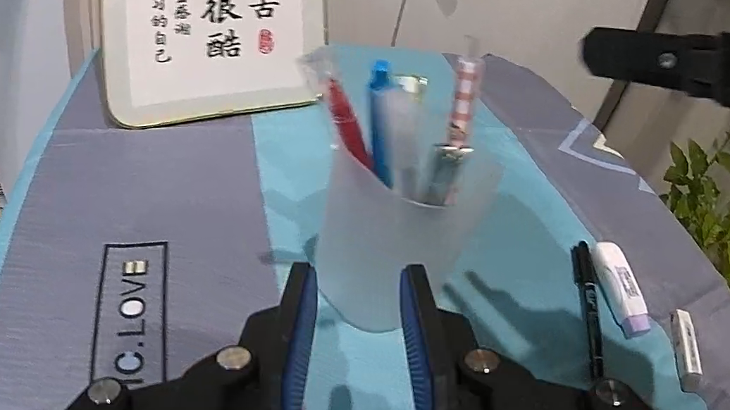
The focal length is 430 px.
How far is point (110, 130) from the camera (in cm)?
29.4
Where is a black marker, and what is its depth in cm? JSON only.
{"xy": [582, 260], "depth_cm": 28.5}
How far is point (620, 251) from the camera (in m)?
0.283
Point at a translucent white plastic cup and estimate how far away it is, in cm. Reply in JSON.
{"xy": [375, 231], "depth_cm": 17.9}
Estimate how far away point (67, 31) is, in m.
0.526
